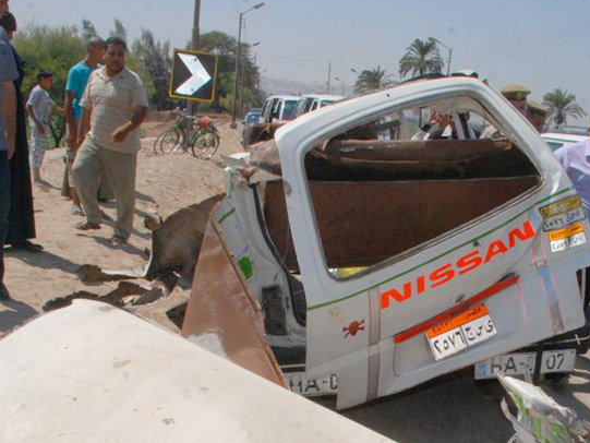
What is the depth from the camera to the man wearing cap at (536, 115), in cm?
704.3
